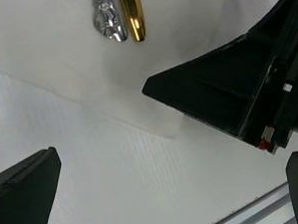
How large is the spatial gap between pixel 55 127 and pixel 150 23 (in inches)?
4.70

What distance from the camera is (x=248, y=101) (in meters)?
0.23

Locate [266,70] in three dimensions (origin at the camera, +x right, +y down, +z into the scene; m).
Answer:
(0.069, -0.024, 0.226)

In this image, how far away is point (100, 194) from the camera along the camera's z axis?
33.4cm

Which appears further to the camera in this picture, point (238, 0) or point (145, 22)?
point (238, 0)

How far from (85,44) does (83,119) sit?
0.198 ft

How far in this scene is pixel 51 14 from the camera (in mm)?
308

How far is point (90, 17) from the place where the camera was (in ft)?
1.05

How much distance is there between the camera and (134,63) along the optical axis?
33.9 centimetres

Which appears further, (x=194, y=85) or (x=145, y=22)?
(x=145, y=22)

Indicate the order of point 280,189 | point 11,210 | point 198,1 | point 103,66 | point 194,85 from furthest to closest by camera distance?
1. point 280,189
2. point 198,1
3. point 103,66
4. point 194,85
5. point 11,210

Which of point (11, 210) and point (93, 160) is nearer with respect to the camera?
point (11, 210)

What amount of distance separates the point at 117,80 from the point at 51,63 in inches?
2.18

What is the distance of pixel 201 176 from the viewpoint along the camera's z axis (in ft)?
1.23

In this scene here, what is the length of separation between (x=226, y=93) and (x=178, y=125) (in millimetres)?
120

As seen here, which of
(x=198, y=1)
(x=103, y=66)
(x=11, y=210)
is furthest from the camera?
(x=198, y=1)

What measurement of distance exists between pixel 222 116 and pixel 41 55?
5.86 inches

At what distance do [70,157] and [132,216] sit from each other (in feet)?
0.26

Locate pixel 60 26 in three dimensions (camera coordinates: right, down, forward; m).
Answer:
(-0.068, -0.066, 0.311)

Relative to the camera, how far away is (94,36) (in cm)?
32.4

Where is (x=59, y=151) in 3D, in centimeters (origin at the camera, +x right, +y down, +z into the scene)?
(-7.0, 3.1, 31.7)

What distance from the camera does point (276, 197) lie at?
1.375 feet

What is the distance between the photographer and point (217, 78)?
0.822ft
